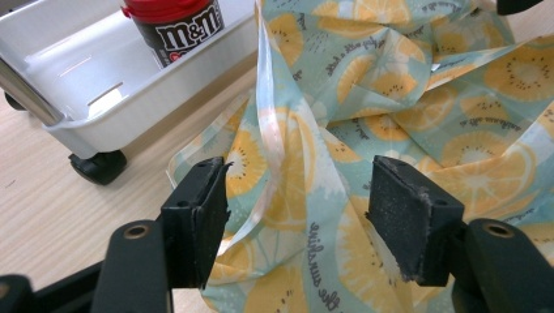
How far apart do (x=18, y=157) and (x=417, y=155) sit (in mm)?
355

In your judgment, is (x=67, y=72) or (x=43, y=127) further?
(x=67, y=72)

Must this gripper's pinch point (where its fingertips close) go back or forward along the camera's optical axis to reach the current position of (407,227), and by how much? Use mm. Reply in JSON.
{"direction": "back", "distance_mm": 34}

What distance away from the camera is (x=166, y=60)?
0.743 ft

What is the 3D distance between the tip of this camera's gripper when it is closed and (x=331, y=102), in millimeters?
110

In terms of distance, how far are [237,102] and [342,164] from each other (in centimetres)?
10.9

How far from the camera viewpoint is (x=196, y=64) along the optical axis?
22.1cm

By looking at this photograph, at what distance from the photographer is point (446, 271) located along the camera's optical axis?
73 millimetres

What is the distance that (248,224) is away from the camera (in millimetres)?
126

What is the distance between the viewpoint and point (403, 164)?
3.68 inches

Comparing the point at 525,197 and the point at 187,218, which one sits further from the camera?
the point at 525,197

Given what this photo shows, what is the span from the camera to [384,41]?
20.2 centimetres

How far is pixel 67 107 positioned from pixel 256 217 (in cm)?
24.5

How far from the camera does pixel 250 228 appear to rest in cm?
12.4

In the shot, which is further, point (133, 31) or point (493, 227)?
point (133, 31)

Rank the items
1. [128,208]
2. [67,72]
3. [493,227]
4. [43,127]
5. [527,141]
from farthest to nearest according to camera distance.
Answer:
[67,72] > [128,208] > [43,127] > [527,141] > [493,227]

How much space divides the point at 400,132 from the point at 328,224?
174 millimetres

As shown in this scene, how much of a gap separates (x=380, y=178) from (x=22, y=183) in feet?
0.986

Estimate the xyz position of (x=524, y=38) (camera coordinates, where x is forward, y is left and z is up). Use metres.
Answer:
(0.295, -0.259, 0.124)

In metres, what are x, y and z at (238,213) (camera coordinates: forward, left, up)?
(0.158, 0.021, -0.031)

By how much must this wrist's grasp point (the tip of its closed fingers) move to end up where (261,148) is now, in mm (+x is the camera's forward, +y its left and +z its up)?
(59, 19, 13)

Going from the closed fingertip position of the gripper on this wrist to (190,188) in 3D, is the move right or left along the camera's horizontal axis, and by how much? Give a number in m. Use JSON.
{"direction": "left", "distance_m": 0.034}

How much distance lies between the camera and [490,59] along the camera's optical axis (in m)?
0.195

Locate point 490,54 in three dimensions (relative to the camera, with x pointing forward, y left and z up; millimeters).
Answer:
(200, -152, 73)

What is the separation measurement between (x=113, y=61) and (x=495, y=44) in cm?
35.5

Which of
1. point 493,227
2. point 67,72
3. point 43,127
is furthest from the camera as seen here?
point 67,72

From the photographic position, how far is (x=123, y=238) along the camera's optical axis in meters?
0.064
